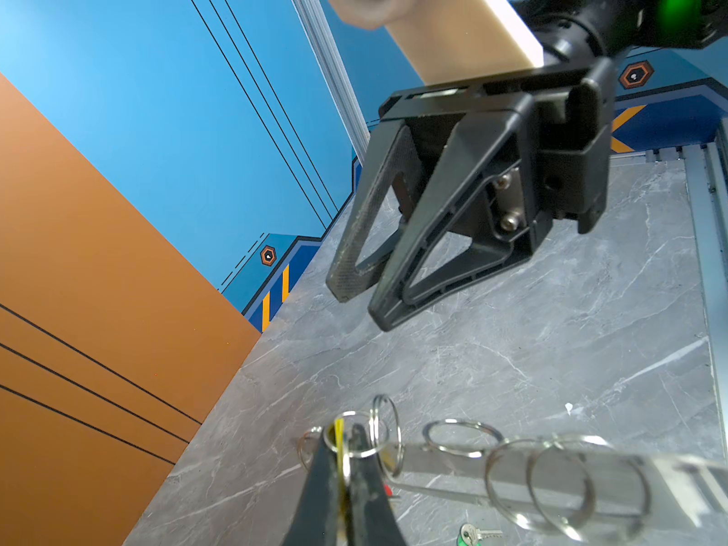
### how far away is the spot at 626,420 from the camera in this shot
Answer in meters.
0.366 m

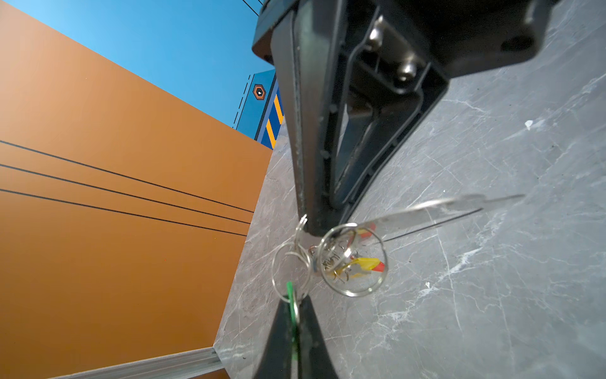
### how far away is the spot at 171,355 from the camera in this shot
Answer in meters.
0.568 m

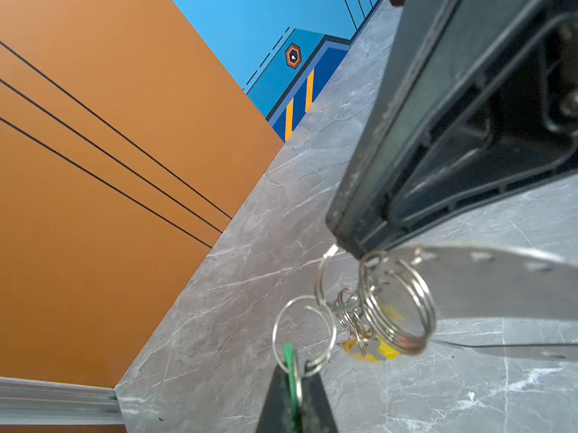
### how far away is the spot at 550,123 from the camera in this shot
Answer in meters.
0.077 m

